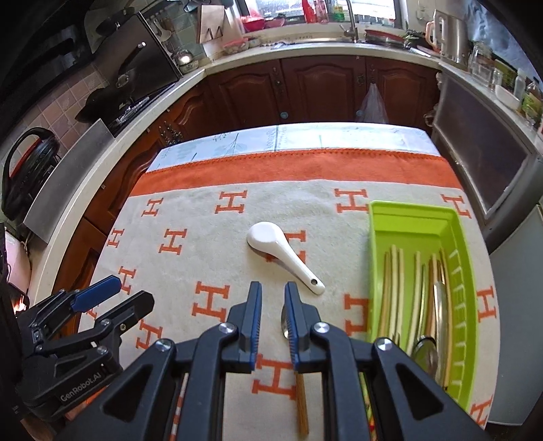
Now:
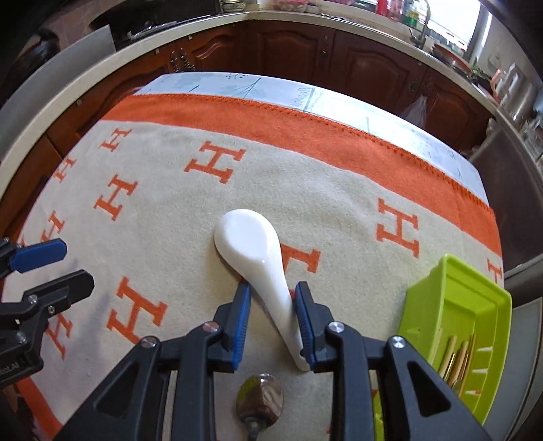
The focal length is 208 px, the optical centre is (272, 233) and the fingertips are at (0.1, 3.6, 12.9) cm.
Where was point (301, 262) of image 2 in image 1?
[296, 238]
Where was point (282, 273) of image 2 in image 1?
[289, 246]
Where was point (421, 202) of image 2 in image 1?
[367, 178]
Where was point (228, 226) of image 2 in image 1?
[253, 233]
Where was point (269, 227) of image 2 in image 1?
[275, 226]
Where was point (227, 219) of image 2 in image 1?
[252, 230]
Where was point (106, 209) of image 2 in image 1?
[169, 250]
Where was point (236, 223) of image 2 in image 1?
[257, 230]
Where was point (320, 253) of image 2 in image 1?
[305, 230]
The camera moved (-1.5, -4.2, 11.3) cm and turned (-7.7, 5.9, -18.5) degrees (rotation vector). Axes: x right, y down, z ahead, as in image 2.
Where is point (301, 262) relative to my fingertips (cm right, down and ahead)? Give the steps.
Same point in image 1: (296, 238)
Lens distortion: small
With the camera's turn undone = (296, 238) rotated by (7.7, -5.9, 18.5) degrees = (277, 214)
Parallax in y = 214 − 262 = -48 px
Pixels from centre = 214 − 233 = -19 px
Depth = (focal length × move down − pixels from centre × move ahead) ÷ parallax = (208 × (-4.2) − (-19) × 11.3) ÷ (-48) = (-873.6 − (-214.7)) ÷ (-48) = -658.9 ÷ (-48) = 13.7 cm
Right of the camera = (x − centre x) × depth ÷ focal length = (301 − 272) × 13.7 ÷ 208 = 1.9 cm
Down from the camera = (y − centre y) × depth ÷ focal length = (262 − 233) × 13.7 ÷ 208 = 1.9 cm
From the fingertips = (right, down, depth) − fingertips = (1.9, 1.9, 13.7) − (0.1, 3.6, 12.9) = (1.8, -1.7, 0.8) cm
Is that point where the fingertips would close? maybe
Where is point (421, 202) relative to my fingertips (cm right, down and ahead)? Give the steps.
Same point in image 1: (367, 178)
Lens distortion: too large to triangulate
Estimated depth ≈ 17.1 cm
Right of the camera ≈ 15.3 cm
Down from the camera ≈ -3.2 cm
From the fingertips = (right, down, depth) − fingertips = (15.3, -3.2, 17.1) − (0.1, 3.6, 12.9) = (15.2, -6.8, 4.2) cm
Is that point where the fingertips would close? no
